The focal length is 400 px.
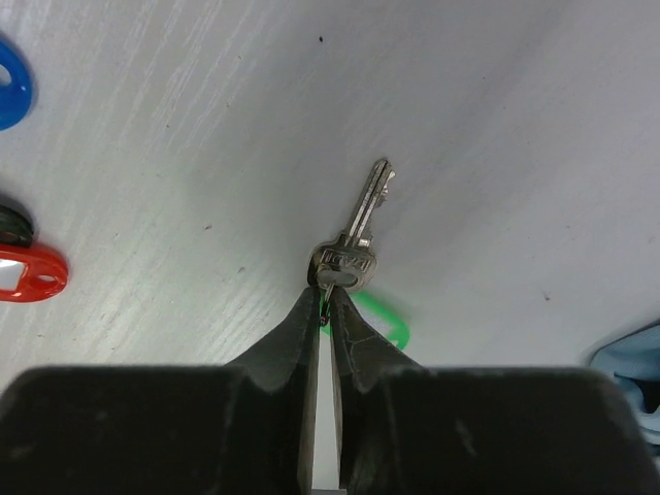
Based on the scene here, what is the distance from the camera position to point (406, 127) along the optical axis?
116 mm

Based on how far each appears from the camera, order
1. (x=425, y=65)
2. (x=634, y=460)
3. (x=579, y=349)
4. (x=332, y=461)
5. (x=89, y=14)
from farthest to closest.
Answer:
(x=332, y=461) > (x=579, y=349) > (x=425, y=65) > (x=89, y=14) > (x=634, y=460)

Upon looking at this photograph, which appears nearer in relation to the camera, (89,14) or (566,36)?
(89,14)

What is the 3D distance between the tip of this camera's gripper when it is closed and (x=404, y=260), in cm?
3.3

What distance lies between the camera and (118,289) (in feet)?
0.424

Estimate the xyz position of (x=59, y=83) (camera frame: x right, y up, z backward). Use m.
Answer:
(-0.060, 0.037, -0.089)

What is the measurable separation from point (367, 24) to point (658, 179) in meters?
0.138

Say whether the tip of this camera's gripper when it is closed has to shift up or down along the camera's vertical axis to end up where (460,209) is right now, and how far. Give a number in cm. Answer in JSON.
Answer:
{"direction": "up", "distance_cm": 3.1}

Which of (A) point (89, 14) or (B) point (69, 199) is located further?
(B) point (69, 199)

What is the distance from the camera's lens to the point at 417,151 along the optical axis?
0.122 meters

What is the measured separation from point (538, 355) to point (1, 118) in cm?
25.5

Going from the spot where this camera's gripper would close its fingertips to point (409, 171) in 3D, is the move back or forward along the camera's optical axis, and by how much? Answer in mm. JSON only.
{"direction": "back", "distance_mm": 23}

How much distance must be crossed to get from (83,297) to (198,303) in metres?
0.036

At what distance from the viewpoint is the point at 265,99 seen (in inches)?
4.02

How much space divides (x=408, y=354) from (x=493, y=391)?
0.169 meters

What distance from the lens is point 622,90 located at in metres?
0.126

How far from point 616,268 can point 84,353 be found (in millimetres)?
232

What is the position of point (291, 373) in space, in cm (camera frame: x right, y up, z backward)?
(-0.7, -2.2, -7.2)

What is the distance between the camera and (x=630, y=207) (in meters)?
0.164

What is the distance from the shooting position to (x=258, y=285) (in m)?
0.143

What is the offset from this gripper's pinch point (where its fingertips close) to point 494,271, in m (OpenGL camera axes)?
(0.071, 0.007, -0.020)

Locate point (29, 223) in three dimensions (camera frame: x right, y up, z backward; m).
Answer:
(-0.081, 0.007, -0.107)

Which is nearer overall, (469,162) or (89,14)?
(89,14)

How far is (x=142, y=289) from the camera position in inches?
5.19

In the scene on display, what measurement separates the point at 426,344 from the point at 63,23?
0.177 metres

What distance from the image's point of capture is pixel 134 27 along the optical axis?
3.37 inches

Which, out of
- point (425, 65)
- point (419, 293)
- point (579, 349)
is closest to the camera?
point (425, 65)
